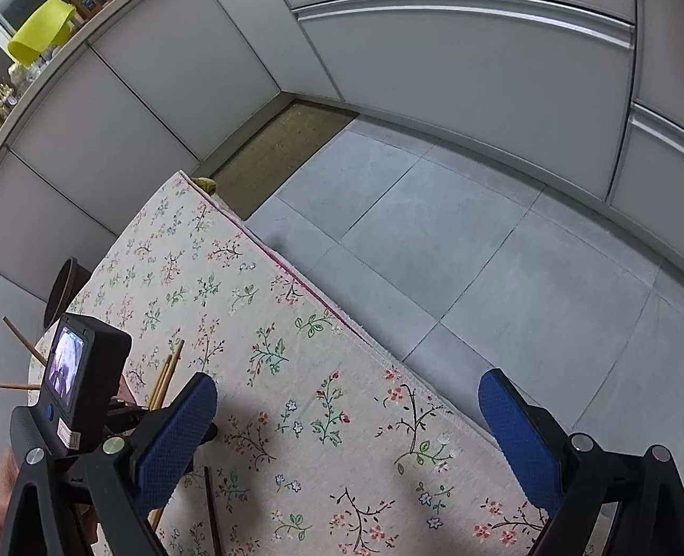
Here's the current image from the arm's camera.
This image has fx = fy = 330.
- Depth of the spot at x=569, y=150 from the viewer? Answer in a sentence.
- The camera sees the spot at x=569, y=150 at a depth of 40.4 centimeters.
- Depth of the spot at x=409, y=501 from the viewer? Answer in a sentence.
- The camera sees the spot at x=409, y=501 at a depth of 17.0 centimeters.
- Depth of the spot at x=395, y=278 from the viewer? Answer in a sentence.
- The camera sees the spot at x=395, y=278 at a depth of 62.8 centimeters.
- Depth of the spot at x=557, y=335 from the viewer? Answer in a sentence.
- The camera sees the spot at x=557, y=335 at a depth of 45.1 centimeters.
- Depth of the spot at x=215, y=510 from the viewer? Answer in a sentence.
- The camera sees the spot at x=215, y=510 at a depth of 22.1 centimeters.
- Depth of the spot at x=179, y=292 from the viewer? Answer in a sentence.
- The camera sees the spot at x=179, y=292 at a depth of 37.3 centimeters.
